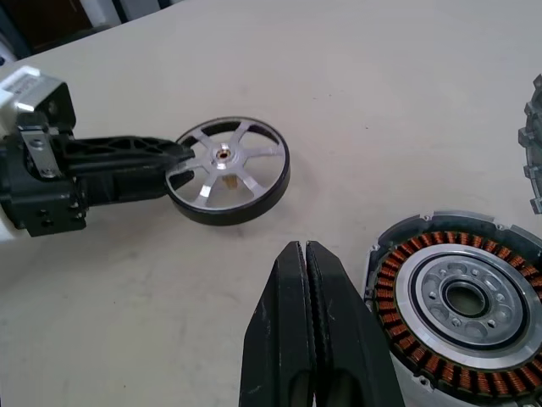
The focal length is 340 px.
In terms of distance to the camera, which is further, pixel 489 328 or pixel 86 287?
pixel 86 287

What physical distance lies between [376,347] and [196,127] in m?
0.201

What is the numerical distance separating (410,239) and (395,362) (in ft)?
0.195

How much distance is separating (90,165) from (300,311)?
6.55 inches

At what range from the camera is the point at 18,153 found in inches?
6.90

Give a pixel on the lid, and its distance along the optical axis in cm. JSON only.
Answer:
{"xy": [227, 180], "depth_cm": 22.4}

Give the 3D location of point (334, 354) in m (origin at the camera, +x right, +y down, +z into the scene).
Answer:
(0.013, 0.028, 0.061)

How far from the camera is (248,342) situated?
65 millimetres

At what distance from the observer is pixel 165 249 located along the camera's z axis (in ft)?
0.697

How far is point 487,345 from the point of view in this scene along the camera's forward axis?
4.85 inches

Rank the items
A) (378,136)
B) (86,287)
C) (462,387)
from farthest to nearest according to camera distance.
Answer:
(378,136), (86,287), (462,387)

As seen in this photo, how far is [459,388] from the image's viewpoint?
0.384 feet

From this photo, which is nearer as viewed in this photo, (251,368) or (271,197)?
(251,368)

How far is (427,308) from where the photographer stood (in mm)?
136

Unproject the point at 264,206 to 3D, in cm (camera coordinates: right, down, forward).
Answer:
(-0.1, 0.3, 20.8)

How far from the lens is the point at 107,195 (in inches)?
8.23

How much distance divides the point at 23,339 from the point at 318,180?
0.203m

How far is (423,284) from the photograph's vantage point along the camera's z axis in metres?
0.144

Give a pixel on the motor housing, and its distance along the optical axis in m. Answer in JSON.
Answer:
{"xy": [449, 309], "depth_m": 0.135}
